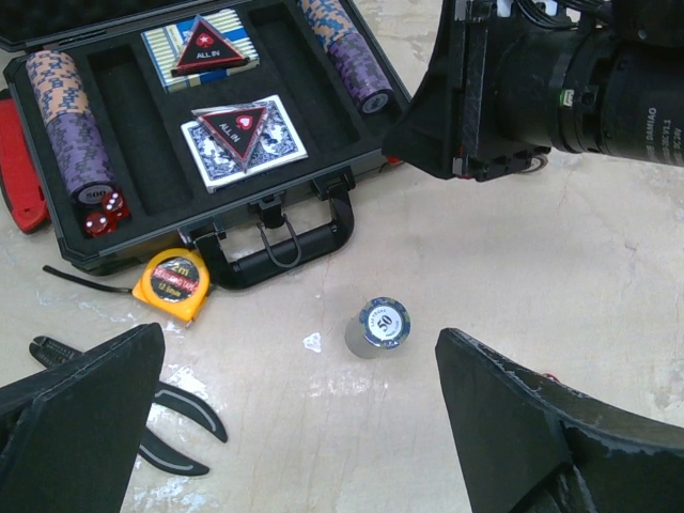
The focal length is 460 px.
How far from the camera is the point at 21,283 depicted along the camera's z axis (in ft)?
1.253

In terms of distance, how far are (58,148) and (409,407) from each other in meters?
0.362

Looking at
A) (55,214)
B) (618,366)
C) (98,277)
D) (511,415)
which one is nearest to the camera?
(511,415)

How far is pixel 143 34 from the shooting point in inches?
16.21

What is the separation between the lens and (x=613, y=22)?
179 millimetres

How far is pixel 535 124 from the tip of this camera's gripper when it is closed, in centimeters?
16.9

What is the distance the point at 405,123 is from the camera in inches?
12.46

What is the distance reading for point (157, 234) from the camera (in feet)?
1.183

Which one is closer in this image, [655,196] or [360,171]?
[360,171]

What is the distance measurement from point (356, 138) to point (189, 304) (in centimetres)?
20.8

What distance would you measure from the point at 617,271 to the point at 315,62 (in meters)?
0.366

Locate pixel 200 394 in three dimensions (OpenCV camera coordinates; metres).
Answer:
(-0.118, 0.115, 0.377)

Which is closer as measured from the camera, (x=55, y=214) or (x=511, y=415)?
(x=511, y=415)

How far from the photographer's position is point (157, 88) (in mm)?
400

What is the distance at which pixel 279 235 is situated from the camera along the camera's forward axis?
0.422 metres

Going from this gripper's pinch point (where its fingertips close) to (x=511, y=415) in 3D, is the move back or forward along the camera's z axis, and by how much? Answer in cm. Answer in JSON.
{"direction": "back", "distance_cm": 5.5}

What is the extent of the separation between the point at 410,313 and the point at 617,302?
0.692 feet

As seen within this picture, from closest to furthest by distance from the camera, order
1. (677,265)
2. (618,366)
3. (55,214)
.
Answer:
(55,214)
(618,366)
(677,265)

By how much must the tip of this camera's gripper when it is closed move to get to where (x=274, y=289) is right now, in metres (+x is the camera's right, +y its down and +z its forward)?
(-0.048, 0.004, 0.267)

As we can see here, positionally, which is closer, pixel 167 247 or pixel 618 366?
pixel 167 247

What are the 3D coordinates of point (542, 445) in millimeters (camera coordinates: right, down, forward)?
(34, 32, 80)

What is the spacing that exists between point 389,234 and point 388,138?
0.436 feet

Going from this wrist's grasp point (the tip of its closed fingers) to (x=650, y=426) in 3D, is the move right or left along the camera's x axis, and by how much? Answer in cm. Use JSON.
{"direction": "right", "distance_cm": 6.3}

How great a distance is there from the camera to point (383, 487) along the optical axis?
14.79 inches

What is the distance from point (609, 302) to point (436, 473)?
24.1 cm

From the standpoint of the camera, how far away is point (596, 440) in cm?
6.6

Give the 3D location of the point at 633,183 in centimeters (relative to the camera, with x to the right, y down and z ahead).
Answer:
(31.7, -8.0, 51.3)
